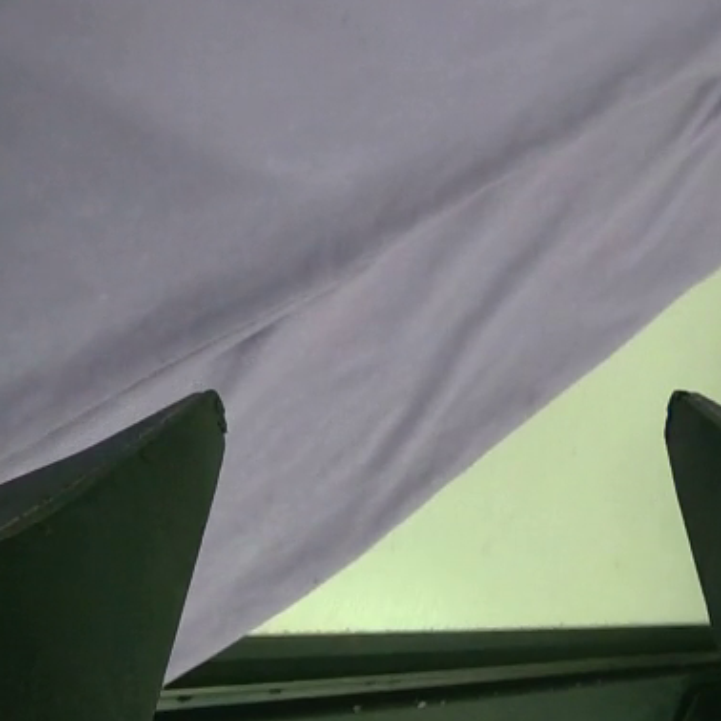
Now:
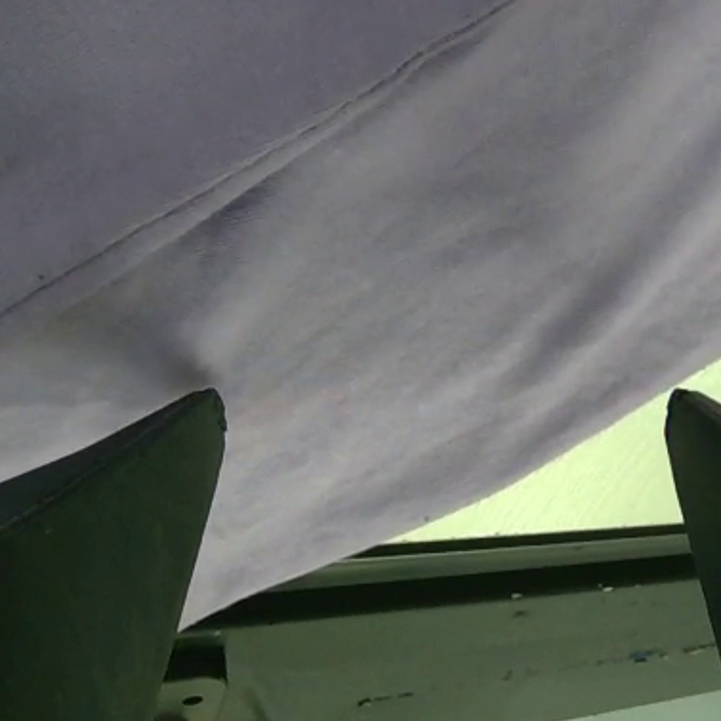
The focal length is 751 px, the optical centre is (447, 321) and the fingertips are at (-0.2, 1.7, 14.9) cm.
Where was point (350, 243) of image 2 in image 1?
[297, 369]
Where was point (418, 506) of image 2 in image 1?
[311, 571]
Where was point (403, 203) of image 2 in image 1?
[326, 346]
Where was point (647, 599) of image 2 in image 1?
out of view
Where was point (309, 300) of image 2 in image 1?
[271, 403]
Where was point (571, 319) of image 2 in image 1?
[402, 425]
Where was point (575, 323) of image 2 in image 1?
[404, 427]
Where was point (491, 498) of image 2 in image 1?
[356, 564]
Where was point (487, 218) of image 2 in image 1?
[363, 359]
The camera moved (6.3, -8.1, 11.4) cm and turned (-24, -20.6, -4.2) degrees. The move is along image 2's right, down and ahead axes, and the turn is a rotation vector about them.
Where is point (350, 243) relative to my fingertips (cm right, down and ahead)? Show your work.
Match in image 1: (297, 369)
Lens distortion: small
Corrected for the turn = (297, 369) rotated by (24, 20.6, 4.2) degrees = (582, 38)
Disparity in x = 582 - 350 = 232 px
Pixels from centre = 582 - 447 = 135 px
Depth = (focal length · move right - pixels from centre · move ahead) / disparity = (751 · 6.3 - 135 · 11.4) / 232 = (4731.3 - 1539) / 232 = 3192.3 / 232 = 13.8 cm
Right of the camera = (x - centre x) · depth / focal length = (350 - 447) · 13.8 / 751 = -1.8 cm
Down from the camera = (y - centre y) · depth / focal length = (243 - 321) · 13.8 / 751 = -1.4 cm
From the fingertips = (right, down, depth) - fingertips = (-1.8, -1.4, 13.8) - (-0.2, 1.7, 14.9) = (-1.6, -3.1, -1.1) cm
Between the fingers? no
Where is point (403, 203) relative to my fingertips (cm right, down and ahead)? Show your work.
Match in image 1: (326, 346)
Lens distortion: small
Corrected for the turn = (326, 346) rotated by (24, 20.6, 4.2) degrees = (615, 12)
Disparity in x = 615 - 403 = 212 px
Pixels from centre = 615 - 447 = 168 px
Depth = (focal length · move right - pixels from centre · move ahead) / disparity = (751 · 6.3 - 168 · 11.4) / 212 = (4731.3 - 1915.2) / 212 = 2816.1 / 212 = 13.3 cm
Right of the camera = (x - centre x) · depth / focal length = (403 - 447) · 13.3 / 751 = -0.8 cm
Down from the camera = (y - centre y) · depth / focal length = (203 - 321) · 13.3 / 751 = -2.1 cm
From the fingertips = (right, down, depth) - fingertips = (-0.8, -2.1, 13.3) - (-0.2, 1.7, 14.9) = (-0.6, -3.8, -1.6) cm
Between the fingers? no
